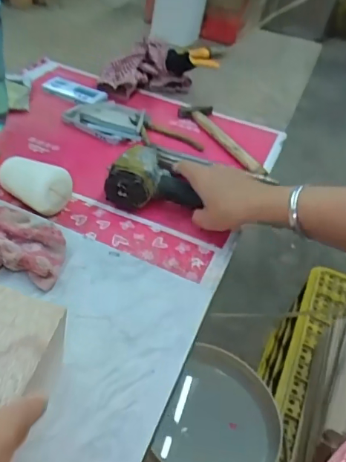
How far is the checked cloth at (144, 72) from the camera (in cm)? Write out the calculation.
Opposite edges: (98, 87), (190, 78)
True span ≈ 19.7 cm
Span in pixels = √((190 − 98)² + (87 − 78)²) = 92 px
Focal length ≈ 440 px
Distance = focal length × true span ÷ span in pixels = 440 × 19.7 ÷ 92 = 94.2 cm
